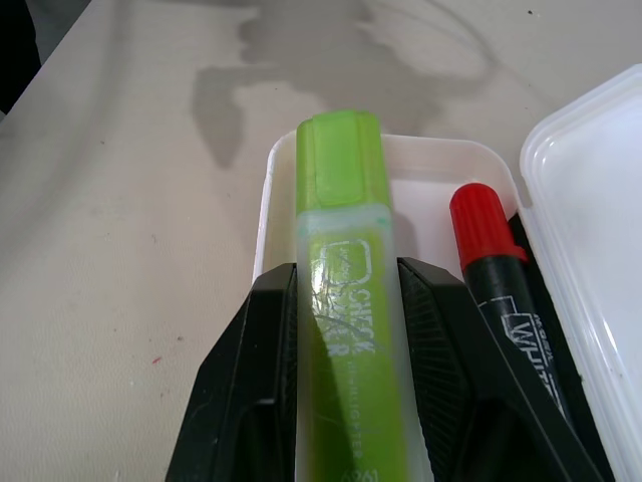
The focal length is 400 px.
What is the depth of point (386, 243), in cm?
9.6
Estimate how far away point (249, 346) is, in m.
0.066
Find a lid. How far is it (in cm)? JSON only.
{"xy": [339, 155], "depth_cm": 10.9}
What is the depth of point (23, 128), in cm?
17.0
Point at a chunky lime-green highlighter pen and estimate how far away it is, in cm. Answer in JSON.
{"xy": [357, 426], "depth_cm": 7.5}
